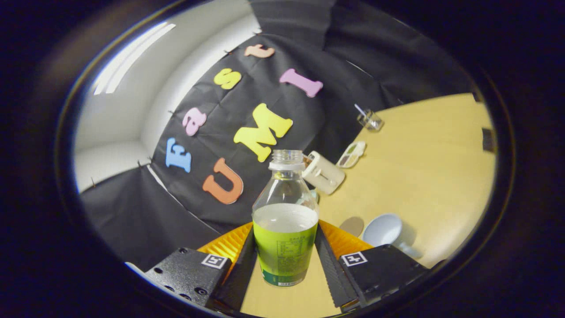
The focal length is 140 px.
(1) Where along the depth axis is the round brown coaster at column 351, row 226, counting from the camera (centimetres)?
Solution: 34.7 cm.
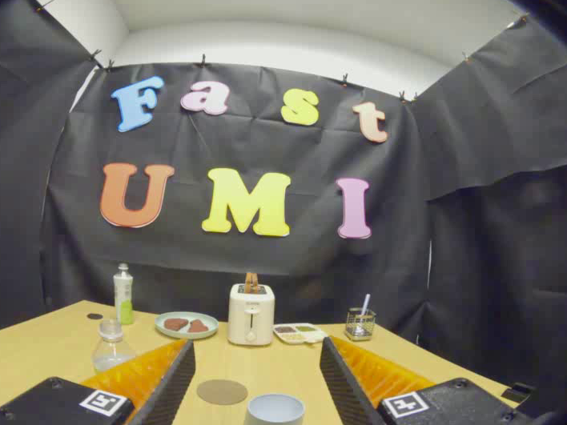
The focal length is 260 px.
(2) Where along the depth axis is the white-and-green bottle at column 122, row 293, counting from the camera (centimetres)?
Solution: 62.7 cm.
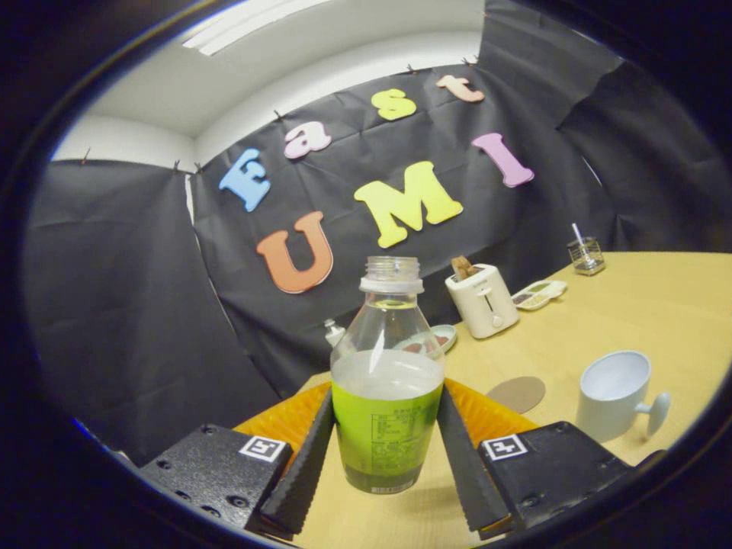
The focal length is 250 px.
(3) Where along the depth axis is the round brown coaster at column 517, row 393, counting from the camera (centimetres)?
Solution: 26.9 cm.
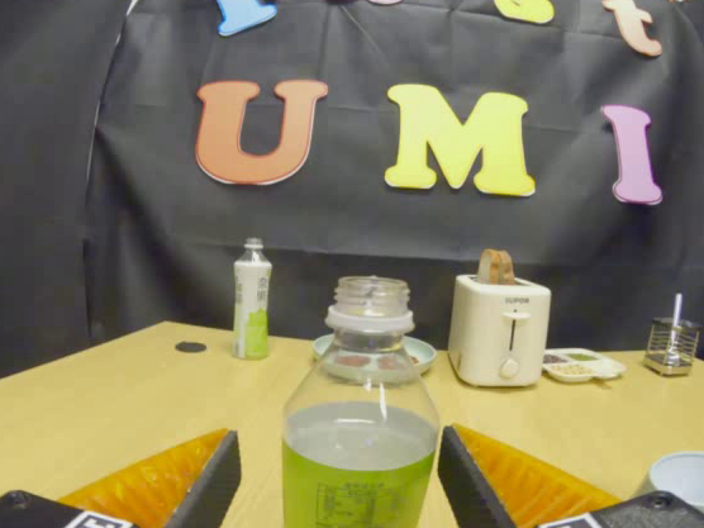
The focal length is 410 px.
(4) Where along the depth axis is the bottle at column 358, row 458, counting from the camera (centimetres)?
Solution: 11.7 cm.
